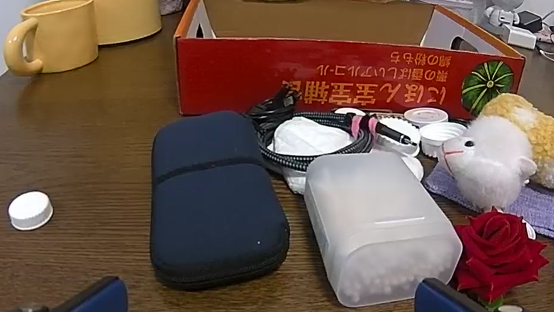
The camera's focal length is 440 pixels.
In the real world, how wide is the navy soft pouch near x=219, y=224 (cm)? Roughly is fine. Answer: about 7cm
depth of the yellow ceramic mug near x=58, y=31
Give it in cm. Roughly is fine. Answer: about 46cm
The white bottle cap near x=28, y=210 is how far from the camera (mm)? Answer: about 251mm
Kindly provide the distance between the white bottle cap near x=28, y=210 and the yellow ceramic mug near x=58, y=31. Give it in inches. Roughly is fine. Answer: about 12in
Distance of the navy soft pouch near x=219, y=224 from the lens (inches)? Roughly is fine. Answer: about 9in
